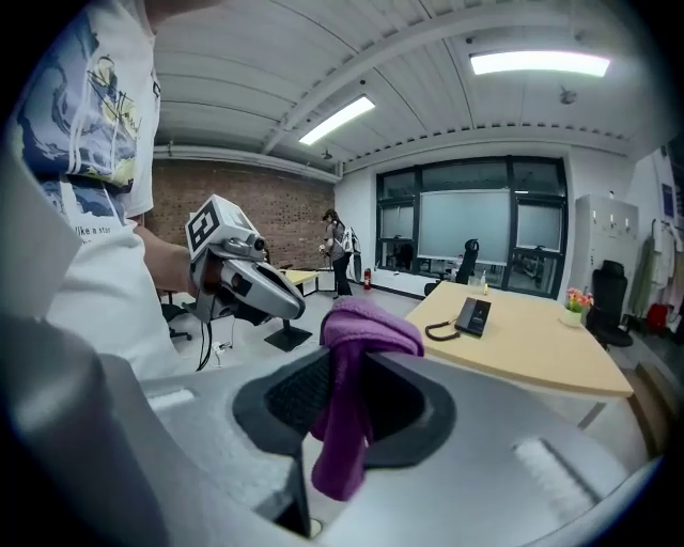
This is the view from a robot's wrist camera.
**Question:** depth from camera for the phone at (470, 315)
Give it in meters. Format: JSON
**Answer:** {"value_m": 0.54}

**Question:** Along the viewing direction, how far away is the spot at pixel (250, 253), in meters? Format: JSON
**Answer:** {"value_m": 0.20}

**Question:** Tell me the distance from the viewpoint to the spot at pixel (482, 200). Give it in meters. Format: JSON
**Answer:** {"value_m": 2.00}

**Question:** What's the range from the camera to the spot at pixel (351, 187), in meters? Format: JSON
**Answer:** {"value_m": 3.29}

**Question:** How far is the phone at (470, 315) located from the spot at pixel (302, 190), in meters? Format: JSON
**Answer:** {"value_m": 3.41}

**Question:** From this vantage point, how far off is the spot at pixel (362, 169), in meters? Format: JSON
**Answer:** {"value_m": 3.02}

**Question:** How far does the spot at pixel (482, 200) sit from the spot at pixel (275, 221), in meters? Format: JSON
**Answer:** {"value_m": 3.54}

